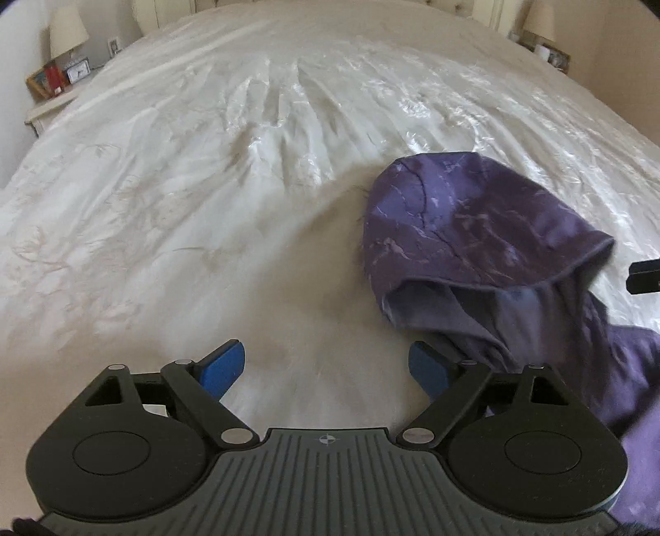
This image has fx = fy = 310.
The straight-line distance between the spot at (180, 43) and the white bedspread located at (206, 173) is 62.3 centimeters.
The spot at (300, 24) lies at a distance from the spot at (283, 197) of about 69.9 centimeters.
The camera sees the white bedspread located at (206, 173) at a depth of 27.3 centimeters.
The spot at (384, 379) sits 18.1 centimeters from the camera.
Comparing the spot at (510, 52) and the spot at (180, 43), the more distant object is the spot at (510, 52).
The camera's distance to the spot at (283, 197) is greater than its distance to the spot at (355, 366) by 7.7 centimeters.
